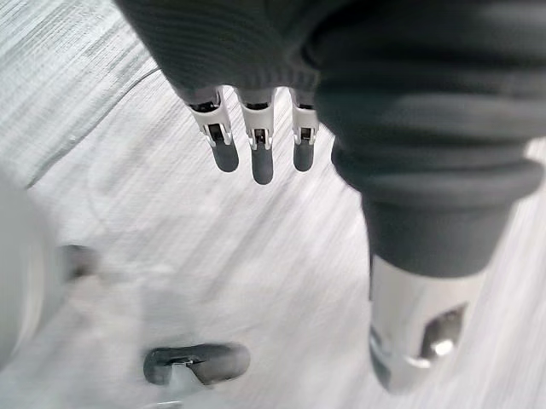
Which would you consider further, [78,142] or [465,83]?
[78,142]

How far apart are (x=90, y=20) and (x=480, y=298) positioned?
1.067m

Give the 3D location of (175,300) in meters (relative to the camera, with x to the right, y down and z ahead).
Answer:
(-0.189, 0.159, 0.465)

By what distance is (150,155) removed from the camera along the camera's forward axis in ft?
1.601

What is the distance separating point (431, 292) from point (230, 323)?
1.491 feet

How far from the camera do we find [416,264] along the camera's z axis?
0.295 ft

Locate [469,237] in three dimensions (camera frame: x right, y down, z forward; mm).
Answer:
(59, 8, 81)

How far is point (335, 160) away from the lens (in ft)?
0.285

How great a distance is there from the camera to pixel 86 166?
459 millimetres

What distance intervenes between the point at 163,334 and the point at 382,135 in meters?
0.506

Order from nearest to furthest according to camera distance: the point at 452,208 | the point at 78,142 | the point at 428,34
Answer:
the point at 428,34, the point at 452,208, the point at 78,142

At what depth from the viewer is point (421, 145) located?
6.9 cm

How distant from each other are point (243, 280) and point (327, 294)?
17.8 cm

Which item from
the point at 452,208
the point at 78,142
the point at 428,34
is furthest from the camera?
the point at 78,142

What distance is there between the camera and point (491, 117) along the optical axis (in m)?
0.064

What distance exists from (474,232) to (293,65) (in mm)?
73

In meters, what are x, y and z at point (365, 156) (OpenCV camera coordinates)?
(0.025, -0.016, 0.076)

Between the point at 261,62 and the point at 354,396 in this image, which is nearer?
the point at 261,62

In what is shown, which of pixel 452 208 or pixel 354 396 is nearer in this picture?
pixel 452 208

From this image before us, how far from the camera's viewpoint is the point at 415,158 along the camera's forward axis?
0.234 feet

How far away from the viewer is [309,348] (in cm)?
51.6

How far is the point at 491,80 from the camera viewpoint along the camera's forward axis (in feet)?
0.199

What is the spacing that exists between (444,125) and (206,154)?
19.57 inches
